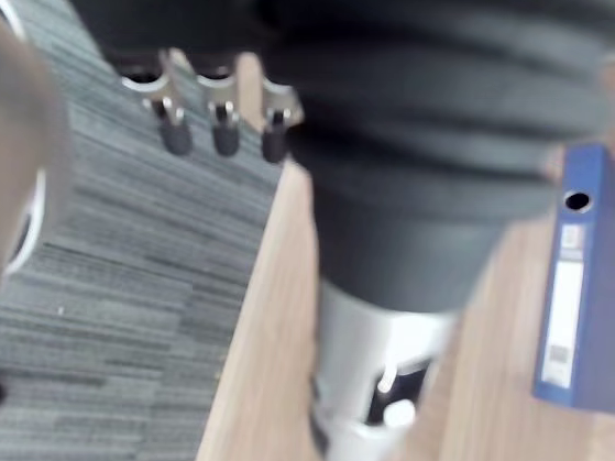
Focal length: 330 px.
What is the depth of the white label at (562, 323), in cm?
35.9
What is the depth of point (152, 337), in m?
0.585
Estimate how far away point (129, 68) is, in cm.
9.8
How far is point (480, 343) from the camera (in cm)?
32.1
